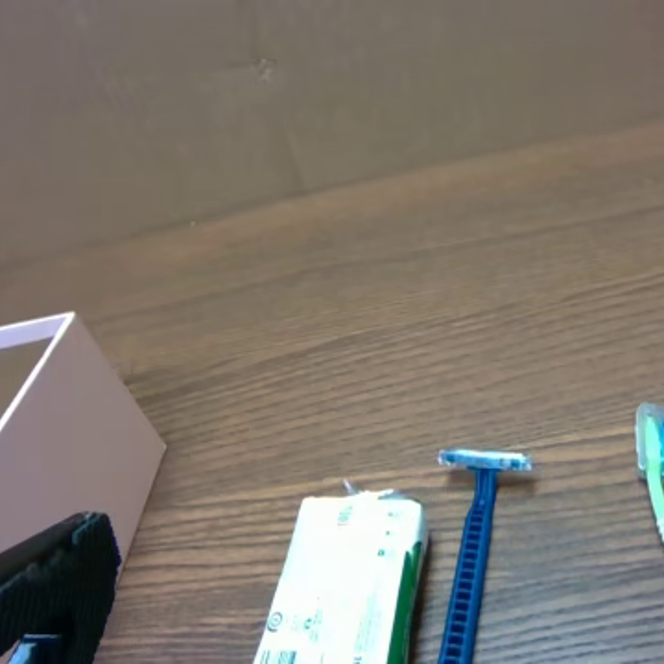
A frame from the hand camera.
Q1. how far left or right do the fingers have to go to be in line with the blue razor
Measure in inches. Use signs: + is left.
A1. -1.7

Q2. Along the gripper's axis, how far is the blue razor ahead of the jaws (inches)?
A2. 6.4

